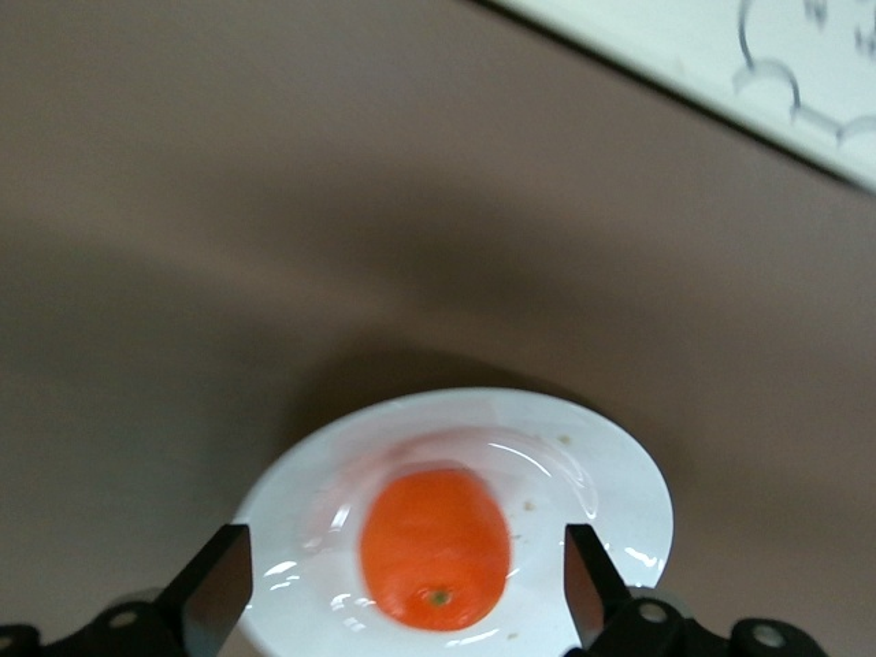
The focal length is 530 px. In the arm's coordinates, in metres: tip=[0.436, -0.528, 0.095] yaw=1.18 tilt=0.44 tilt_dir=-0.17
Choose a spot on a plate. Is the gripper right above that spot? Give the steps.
Plate: at (616, 479)
Where the gripper would land: (399, 394)
Gap right in the picture: about 0.108 m
Gap up in the picture: about -0.067 m
Picture right, in the arm's axes = (cos(yaw), sin(yaw)) = (cos(1.18), sin(1.18)) = (0.381, 0.925)
Picture up, in the arm's axes = (-sin(yaw), cos(yaw)) = (-0.925, 0.381)
Move = gap right * picture right + gap up * picture up = 0.108 * (0.381, 0.925) + (-0.067) * (-0.925, 0.381) = (0.103, 0.074) m
New position = tip + move = (0.436, -0.528) + (0.103, 0.074) = (0.539, -0.454) m
Distance to move = sqrt(0.103^2 + 0.074^2) = 0.127 m
Lined up (within 0.02 m)? 0.127 >= 0.02, so no
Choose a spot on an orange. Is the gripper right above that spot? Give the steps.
Orange: at (435, 549)
Where the gripper would land: (399, 394)
Gap right in the picture: about 0.011 m
Gap up in the picture: about -0.070 m
Picture right, in the arm's axes = (cos(yaw), sin(yaw)) = (cos(1.18), sin(1.18)) = (0.381, 0.925)
Picture up, in the arm's axes = (-sin(yaw), cos(yaw)) = (-0.925, 0.381)
Move = gap right * picture right + gap up * picture up = 0.011 * (0.381, 0.925) + (-0.070) * (-0.925, 0.381) = (0.069, -0.016) m
New position = tip + move = (0.436, -0.528) + (0.069, -0.016) = (0.505, -0.544) m
Distance to move = sqrt(0.069^2 + (-0.016)^2) = 0.071 m
Lined up (within 0.02 m)? 0.071 >= 0.02, so no
